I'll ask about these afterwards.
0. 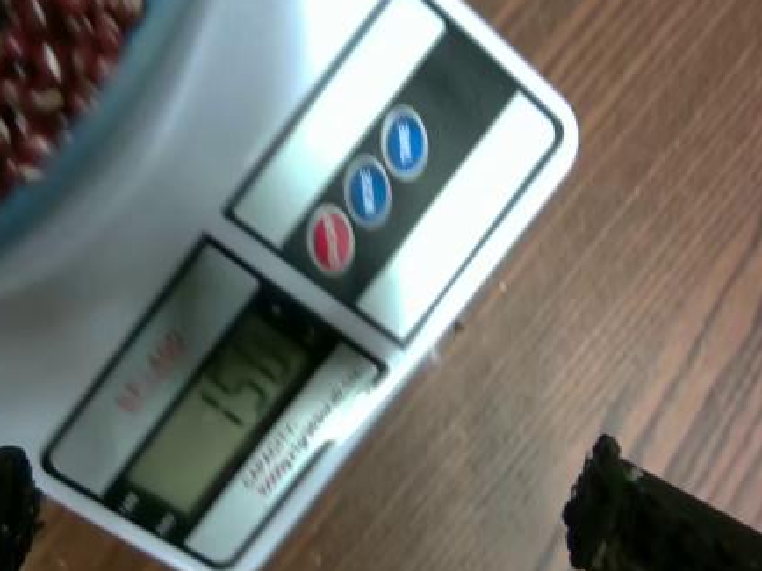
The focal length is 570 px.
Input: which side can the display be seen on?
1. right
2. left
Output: 2.
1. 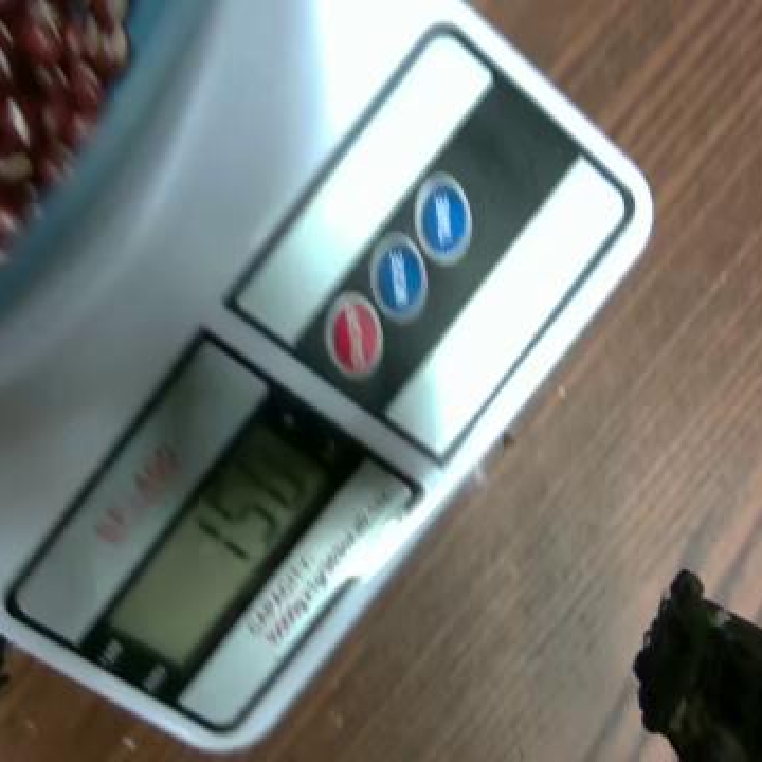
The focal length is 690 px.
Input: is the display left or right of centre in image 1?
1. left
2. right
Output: 1.
